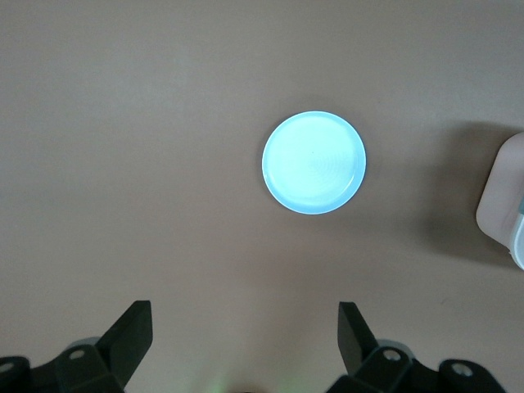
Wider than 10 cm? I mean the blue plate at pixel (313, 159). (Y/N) Y
